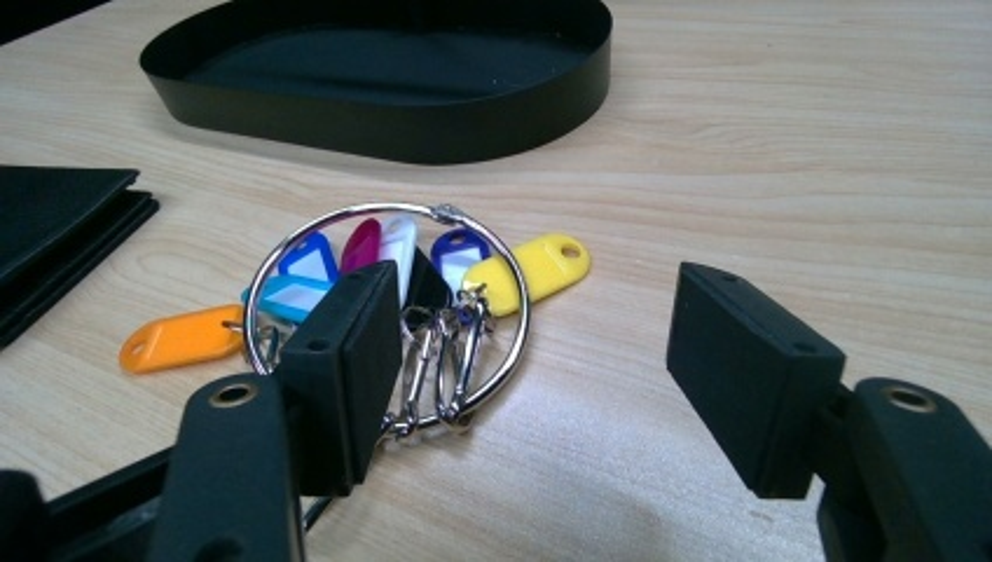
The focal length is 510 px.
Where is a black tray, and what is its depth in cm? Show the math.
Pixel: (408, 80)
Opposite edges: (153, 81), (607, 81)
Apparent size = 607 − 153 = 454 px
Real size ≈ 24.7 cm
Distance from the camera = focal length × real size ÷ apparent size = 510 × 24.7 ÷ 454 = 27.7 cm
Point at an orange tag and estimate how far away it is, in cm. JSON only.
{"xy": [181, 340], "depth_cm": 17.1}
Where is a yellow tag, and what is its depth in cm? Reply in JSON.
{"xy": [553, 256], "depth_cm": 17.6}
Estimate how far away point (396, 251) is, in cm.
17.9
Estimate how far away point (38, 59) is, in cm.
42.3
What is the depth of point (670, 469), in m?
0.126
